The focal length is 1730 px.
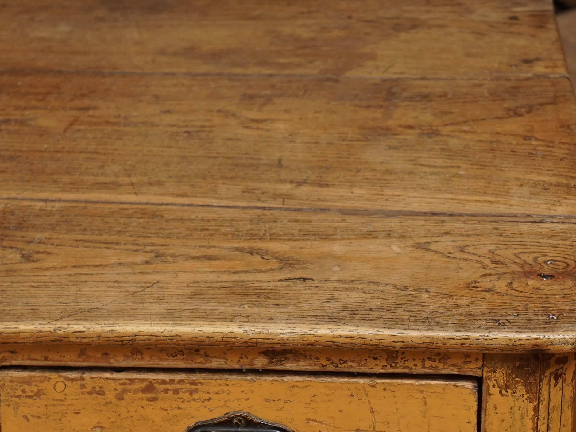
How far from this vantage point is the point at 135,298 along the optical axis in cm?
110

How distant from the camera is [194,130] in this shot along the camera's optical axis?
1503mm

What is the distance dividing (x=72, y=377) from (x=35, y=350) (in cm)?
3

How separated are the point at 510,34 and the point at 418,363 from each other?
788 millimetres

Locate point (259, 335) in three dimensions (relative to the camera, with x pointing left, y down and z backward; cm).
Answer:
(2, 7, -105)

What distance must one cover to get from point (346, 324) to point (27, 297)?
212 millimetres

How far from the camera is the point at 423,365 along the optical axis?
1141 millimetres

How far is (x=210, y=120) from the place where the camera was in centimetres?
153

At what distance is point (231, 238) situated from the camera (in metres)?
1.21

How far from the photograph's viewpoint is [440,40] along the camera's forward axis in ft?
6.05

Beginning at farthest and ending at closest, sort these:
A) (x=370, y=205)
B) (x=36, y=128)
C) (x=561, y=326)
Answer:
1. (x=36, y=128)
2. (x=370, y=205)
3. (x=561, y=326)

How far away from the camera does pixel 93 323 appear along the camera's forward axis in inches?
41.6

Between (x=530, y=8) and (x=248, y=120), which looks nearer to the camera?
(x=248, y=120)

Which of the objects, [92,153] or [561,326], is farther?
[92,153]

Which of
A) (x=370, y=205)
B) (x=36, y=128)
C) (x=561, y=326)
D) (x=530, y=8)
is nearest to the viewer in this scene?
(x=561, y=326)

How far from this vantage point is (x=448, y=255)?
117 centimetres

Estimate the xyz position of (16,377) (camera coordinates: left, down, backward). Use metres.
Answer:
(0.18, 0.11, -1.17)

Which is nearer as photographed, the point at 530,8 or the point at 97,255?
the point at 97,255

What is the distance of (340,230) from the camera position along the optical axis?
1.22m

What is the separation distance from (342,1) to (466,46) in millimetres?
298

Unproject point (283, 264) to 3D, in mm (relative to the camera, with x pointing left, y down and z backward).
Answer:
(3, 32, -1158)

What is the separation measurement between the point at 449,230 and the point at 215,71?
1.83ft

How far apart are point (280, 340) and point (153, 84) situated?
25.9 inches
